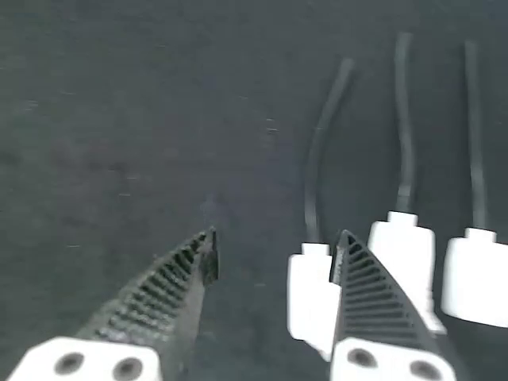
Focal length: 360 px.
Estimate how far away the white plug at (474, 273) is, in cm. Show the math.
Actual size ≈ 5.6 cm
Endpoints: (474, 228), (474, 321)
Size in the image = 321 − 228 = 93 px
Depth = focal length × actual size ÷ size in the image = 360 × 5.6 ÷ 93 = 21.7 cm
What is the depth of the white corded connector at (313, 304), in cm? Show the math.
Actual size ≈ 6.2 cm
Endpoints: (313, 244), (313, 348)
Size in the image = 348 − 244 = 104 px
Depth = focal length × actual size ÷ size in the image = 360 × 6.2 ÷ 104 = 21.5 cm
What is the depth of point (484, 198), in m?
0.231
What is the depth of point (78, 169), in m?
0.236
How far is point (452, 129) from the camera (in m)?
0.234
